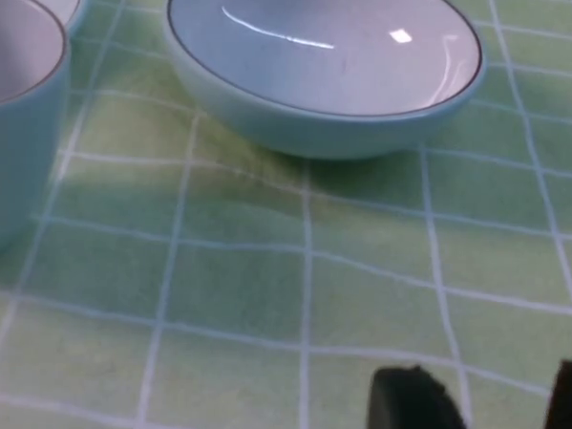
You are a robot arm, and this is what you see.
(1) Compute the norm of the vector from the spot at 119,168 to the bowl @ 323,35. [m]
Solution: 0.128
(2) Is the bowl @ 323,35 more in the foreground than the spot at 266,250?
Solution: no
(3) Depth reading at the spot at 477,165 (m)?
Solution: 0.367
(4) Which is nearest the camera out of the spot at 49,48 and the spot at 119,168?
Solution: spot at 49,48
